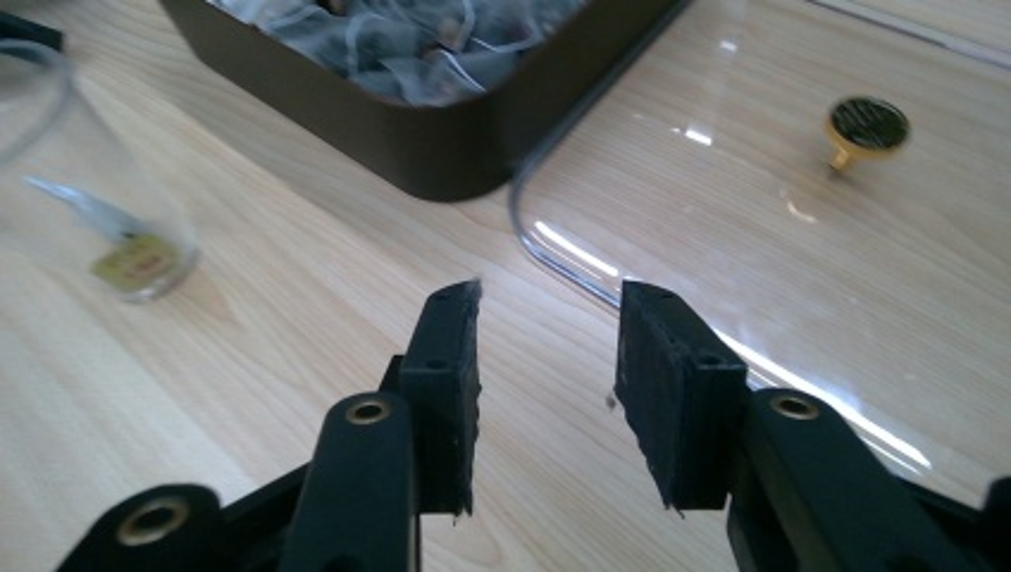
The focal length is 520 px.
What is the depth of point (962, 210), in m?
0.236
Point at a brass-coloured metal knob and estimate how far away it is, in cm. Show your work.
Location: (866, 127)
Edges: (827, 138), (905, 116)
Apparent size = sqrt((905 - 827)**2 + (138 - 116)**2) = 81 px
True size ~ 3.6 cm
Depth = focal length * true size / apparent size = 520 * 3.6 / 81 = 23.1 cm
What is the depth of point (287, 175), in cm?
27.2
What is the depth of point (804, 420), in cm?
6.5
